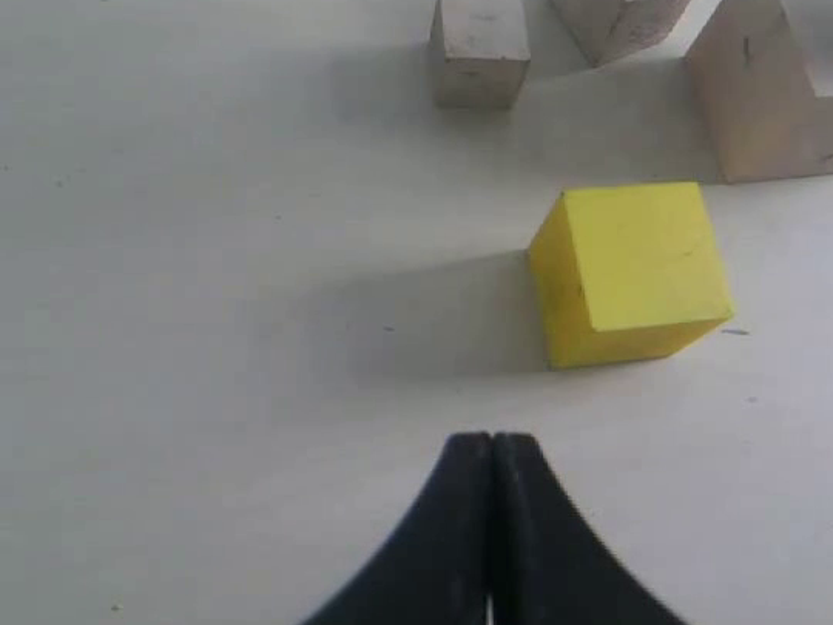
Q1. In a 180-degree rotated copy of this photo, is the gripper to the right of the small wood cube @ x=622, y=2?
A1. yes

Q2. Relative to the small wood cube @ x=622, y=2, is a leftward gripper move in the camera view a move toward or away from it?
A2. away from

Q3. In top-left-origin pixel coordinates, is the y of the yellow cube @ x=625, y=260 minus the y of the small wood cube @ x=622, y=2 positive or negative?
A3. positive

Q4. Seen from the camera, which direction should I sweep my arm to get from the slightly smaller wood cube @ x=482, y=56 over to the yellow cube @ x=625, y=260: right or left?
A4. right

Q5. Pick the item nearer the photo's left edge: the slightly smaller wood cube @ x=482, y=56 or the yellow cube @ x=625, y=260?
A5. the slightly smaller wood cube

